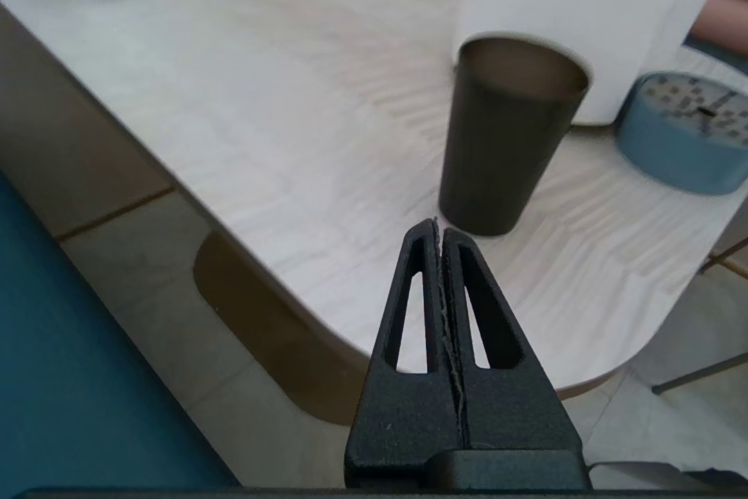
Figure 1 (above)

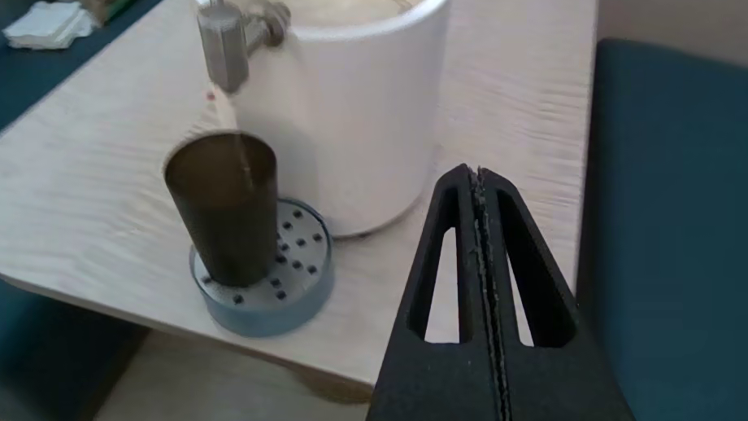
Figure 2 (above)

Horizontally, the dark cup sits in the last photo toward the left.
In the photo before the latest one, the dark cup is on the right.
